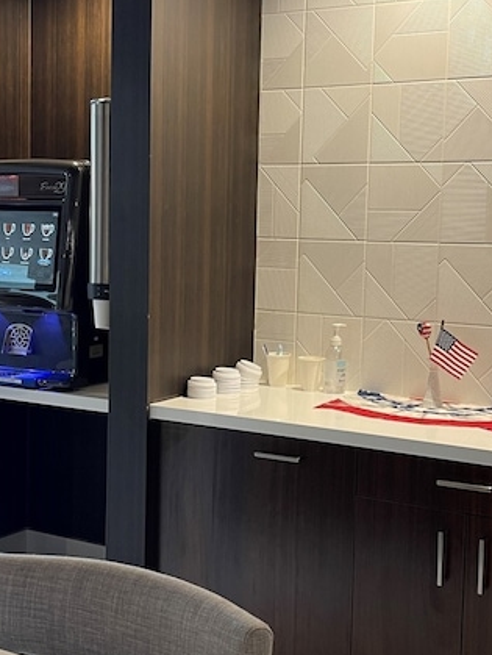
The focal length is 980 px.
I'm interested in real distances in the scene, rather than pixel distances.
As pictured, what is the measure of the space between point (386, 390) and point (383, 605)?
77 centimetres

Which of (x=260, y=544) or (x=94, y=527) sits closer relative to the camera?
(x=260, y=544)

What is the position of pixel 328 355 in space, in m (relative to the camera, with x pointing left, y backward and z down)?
(-0.28, -3.25, 0.09)

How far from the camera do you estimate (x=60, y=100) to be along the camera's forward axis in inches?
149

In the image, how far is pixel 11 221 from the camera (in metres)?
3.21

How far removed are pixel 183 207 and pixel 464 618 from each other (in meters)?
1.41

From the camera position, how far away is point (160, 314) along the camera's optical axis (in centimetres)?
288

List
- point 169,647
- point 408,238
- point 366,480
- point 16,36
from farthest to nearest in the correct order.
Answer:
point 16,36 → point 408,238 → point 366,480 → point 169,647

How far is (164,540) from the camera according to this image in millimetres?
2902

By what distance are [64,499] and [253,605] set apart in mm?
1439

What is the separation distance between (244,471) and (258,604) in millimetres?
378

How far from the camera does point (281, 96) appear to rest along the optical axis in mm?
3273

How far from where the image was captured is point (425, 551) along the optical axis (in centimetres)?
252

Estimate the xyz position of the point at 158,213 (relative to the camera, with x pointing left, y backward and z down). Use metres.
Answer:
(0.25, -2.84, -0.33)

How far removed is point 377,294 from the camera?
124 inches

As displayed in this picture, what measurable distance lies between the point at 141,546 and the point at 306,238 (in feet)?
3.70

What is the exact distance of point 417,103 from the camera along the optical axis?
3.03 meters

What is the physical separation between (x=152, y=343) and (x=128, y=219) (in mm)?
365

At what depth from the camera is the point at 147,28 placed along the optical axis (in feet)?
9.10

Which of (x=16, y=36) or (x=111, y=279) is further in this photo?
(x=16, y=36)

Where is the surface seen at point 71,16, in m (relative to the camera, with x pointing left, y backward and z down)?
(0.67, -3.73, -1.18)

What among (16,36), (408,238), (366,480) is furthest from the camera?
(16,36)

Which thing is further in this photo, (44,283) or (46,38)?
(46,38)
